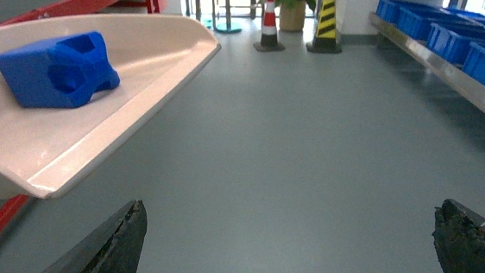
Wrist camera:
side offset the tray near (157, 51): 10 cm left
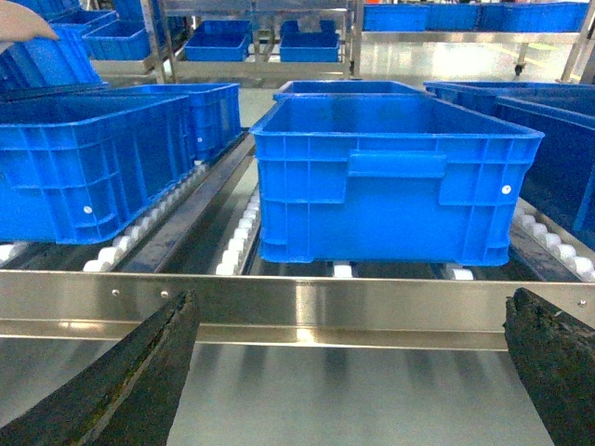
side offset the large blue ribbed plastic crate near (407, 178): 10 cm right
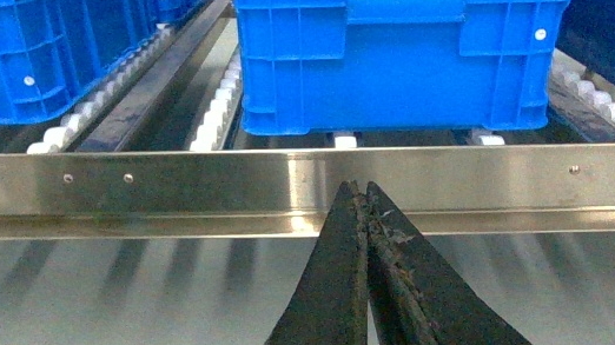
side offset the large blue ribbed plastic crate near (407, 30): 8 cm right
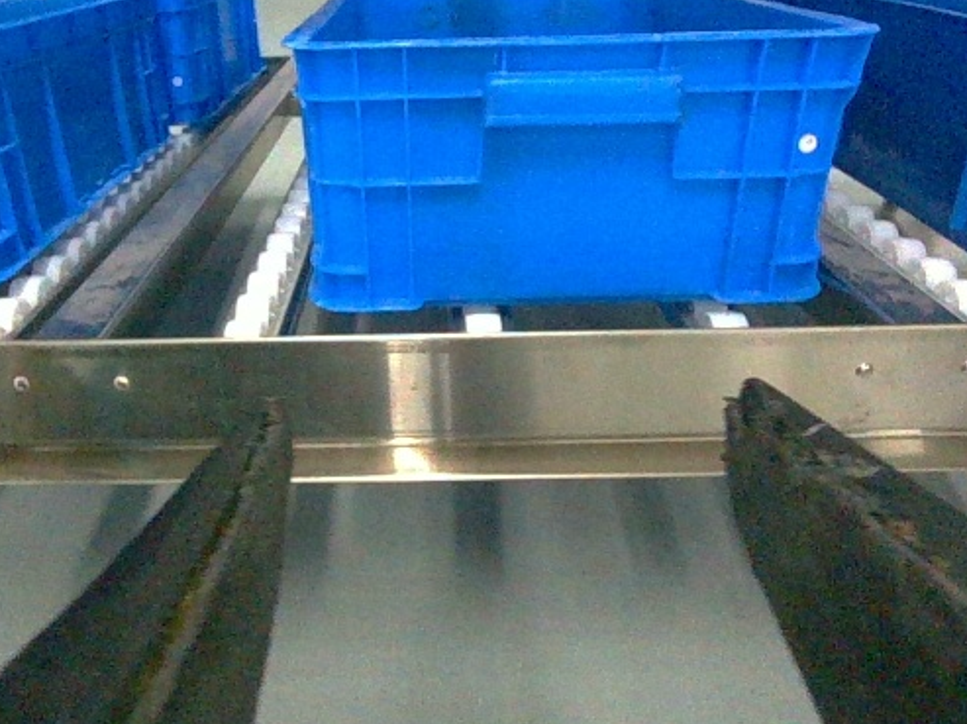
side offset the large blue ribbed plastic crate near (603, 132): 9 cm right
